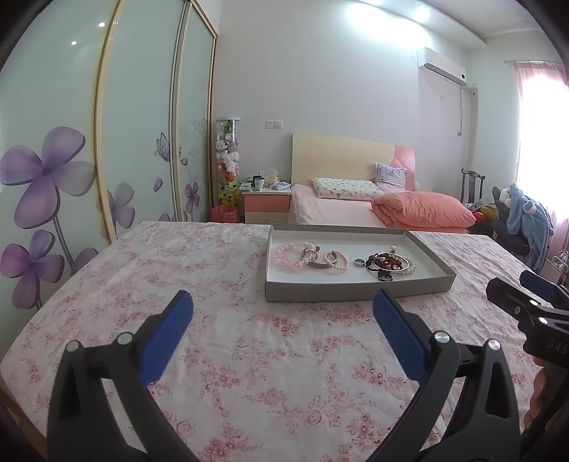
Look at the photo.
Which is farther out, pixel x=201, y=190 or pixel x=350, y=302?
Answer:
Pixel x=201, y=190.
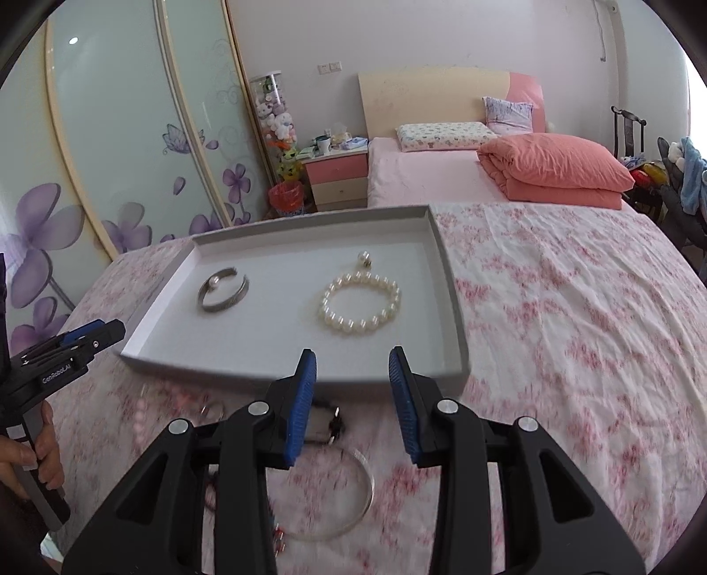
Which is farther out, pixel x=184, y=452 or pixel x=129, y=211?
Answer:
Pixel x=129, y=211.
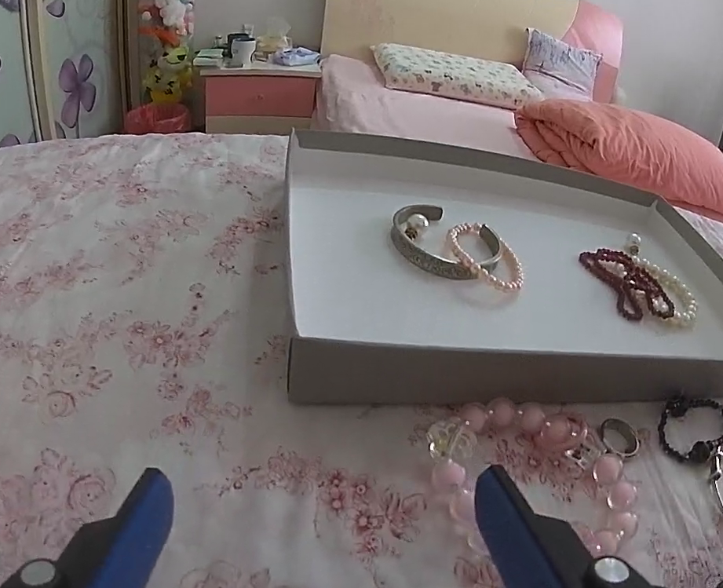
Which is farther out, pixel x=347, y=170 or pixel x=27, y=318?
Answer:
Pixel x=347, y=170.
